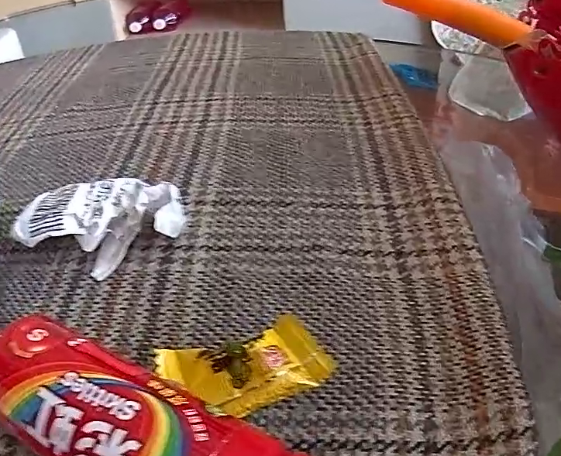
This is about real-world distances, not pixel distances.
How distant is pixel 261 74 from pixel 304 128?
0.082m

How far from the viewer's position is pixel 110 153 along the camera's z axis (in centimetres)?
23.5

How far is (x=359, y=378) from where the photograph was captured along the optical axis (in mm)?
134

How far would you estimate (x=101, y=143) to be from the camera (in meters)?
0.244

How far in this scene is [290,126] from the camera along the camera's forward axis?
0.828 ft

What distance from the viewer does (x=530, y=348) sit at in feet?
0.868

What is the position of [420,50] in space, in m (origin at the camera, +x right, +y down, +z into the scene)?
(0.426, -0.535, 1.308)

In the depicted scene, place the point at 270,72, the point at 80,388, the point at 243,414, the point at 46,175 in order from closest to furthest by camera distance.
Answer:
the point at 80,388, the point at 243,414, the point at 46,175, the point at 270,72

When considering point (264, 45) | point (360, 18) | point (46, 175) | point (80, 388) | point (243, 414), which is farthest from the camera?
point (360, 18)

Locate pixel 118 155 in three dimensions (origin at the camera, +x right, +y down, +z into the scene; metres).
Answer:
(-0.080, -0.039, 0.233)

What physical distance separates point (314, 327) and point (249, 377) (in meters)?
0.035

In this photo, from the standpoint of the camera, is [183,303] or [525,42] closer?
[183,303]

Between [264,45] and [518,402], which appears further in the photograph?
[264,45]

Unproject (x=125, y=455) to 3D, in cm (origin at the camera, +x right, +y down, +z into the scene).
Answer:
(-3.2, 4.7, 8.7)

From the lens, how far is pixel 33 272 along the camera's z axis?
0.551 ft

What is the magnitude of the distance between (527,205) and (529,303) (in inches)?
4.20

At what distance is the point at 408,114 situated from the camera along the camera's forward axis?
0.262 meters

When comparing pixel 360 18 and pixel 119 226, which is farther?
pixel 360 18

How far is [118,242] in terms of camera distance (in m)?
0.166

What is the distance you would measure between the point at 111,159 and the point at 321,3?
48.07 inches

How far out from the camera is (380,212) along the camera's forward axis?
0.641ft

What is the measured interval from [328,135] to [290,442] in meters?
0.165

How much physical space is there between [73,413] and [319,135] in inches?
7.38
